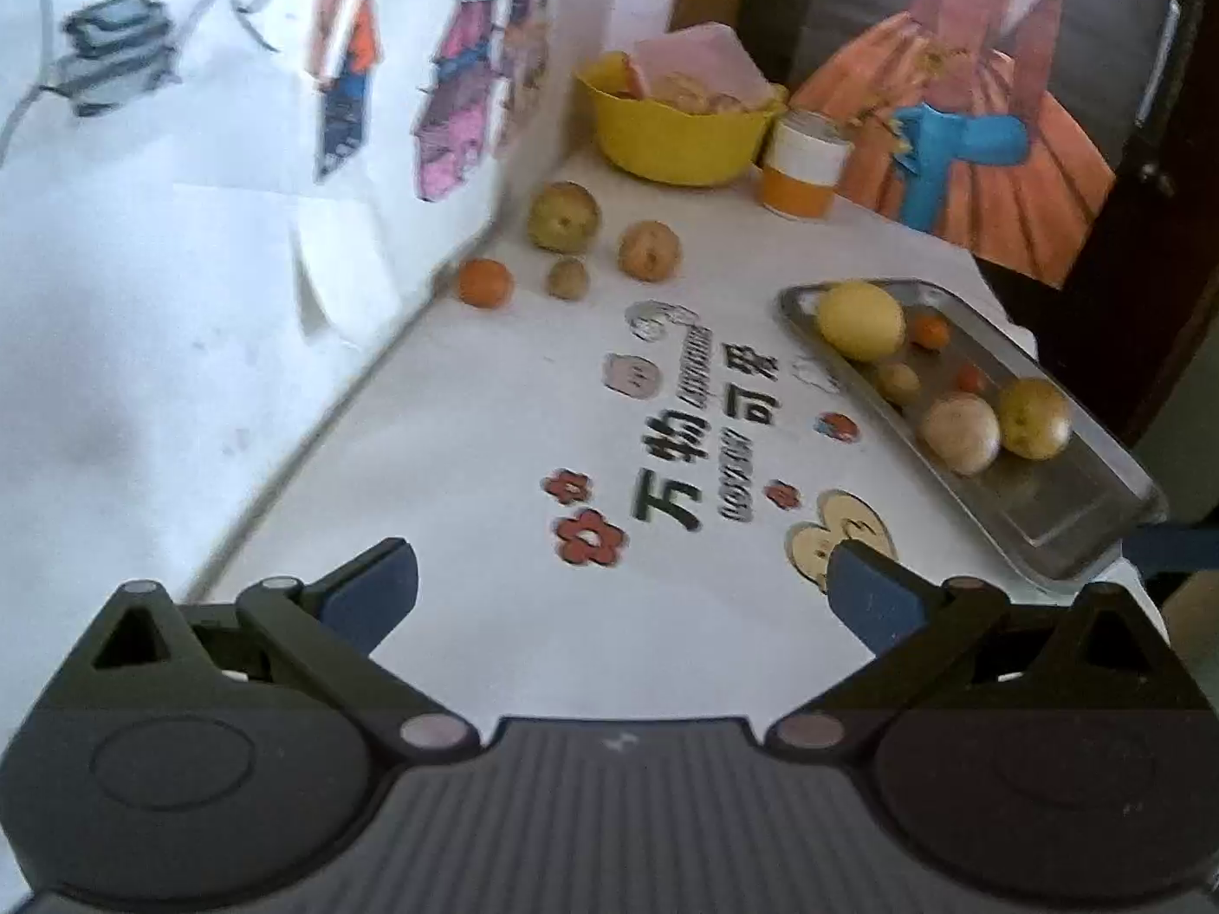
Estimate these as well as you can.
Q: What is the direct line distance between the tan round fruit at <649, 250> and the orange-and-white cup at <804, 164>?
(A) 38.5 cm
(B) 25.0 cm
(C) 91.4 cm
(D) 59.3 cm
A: B
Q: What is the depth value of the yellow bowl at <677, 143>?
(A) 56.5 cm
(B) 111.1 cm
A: A
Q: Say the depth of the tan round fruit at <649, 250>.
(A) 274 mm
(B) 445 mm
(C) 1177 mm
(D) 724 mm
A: B
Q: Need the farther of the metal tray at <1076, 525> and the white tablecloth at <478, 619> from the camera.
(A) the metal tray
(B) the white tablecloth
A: A
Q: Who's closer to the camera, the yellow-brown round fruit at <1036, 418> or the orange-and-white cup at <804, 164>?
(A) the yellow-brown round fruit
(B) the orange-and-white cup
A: A
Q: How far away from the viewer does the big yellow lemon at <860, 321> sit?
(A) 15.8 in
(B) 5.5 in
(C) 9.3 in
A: A
